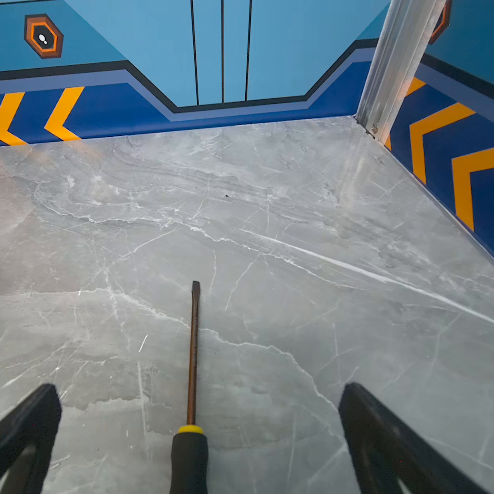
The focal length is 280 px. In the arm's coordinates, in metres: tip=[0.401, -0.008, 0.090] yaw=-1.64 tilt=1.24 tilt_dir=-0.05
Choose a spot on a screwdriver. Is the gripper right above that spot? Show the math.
Screwdriver: pixel (189, 441)
Spot straight below the gripper: (210, 444)
Error right in the image ≈ -0.010 m
Error up in the image ≈ 0.000 m
Image right, in the arm's axes = (cos(yaw), sin(yaw)) = (cos(-1.64), sin(-1.64)) = (-0.069, -0.998)
Image up, in the arm's axes = (-sin(yaw), cos(yaw)) = (0.998, -0.069)
Move = error right × image right + error up × image up = -0.010 × (-0.069, -0.998) + 0.000 × (0.998, -0.069) = (0.001, 0.010) m
Goal = tip + move = (0.401, -0.008) + (0.001, 0.010) = (0.402, 0.002) m
Distance to move = √(0.001² + 0.010²) = 0.010 m
Lined up (within 0.02 m)? 0.010 < 0.02, so yes
